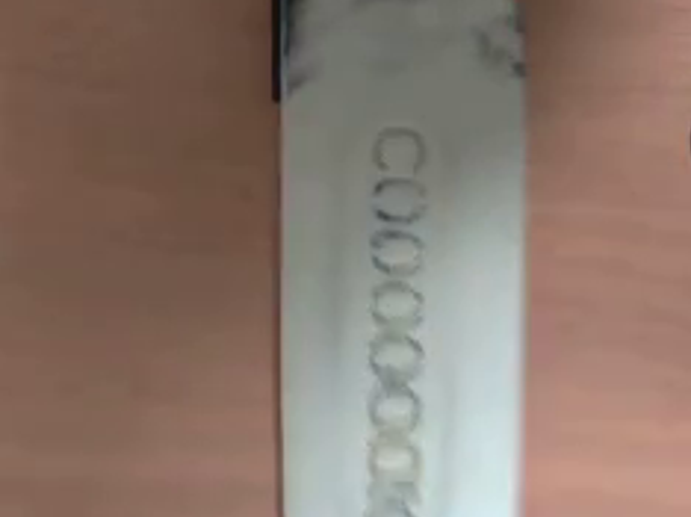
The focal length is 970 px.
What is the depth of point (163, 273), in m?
0.191
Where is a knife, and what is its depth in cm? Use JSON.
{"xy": [400, 19], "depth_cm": 18.1}
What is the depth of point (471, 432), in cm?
17.5
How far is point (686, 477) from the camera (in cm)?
18.8
